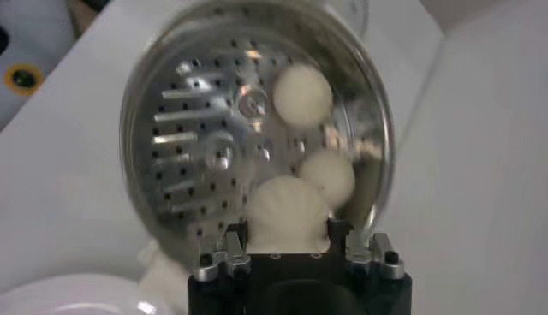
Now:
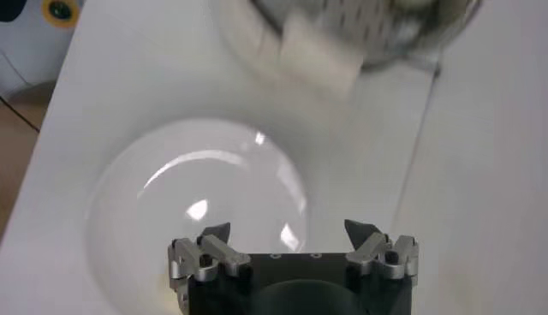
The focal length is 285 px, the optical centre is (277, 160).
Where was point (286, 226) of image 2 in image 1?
out of view
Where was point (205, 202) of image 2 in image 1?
out of view
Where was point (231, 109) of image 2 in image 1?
[130, 257]
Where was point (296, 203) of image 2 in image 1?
out of view
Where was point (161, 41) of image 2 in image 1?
[69, 184]
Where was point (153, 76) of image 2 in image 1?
[49, 218]
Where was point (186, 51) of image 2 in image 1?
[94, 196]
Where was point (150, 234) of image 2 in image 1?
out of view
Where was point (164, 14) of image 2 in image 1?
[81, 158]
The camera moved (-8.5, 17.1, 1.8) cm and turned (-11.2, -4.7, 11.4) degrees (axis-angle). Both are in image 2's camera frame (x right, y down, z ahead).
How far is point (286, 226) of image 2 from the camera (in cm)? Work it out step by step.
In image 1: out of view, so can't triangulate
Depth ≈ 45.6 cm
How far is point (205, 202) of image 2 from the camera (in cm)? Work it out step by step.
In image 1: out of view, so can't triangulate
Depth ≈ 41.8 cm
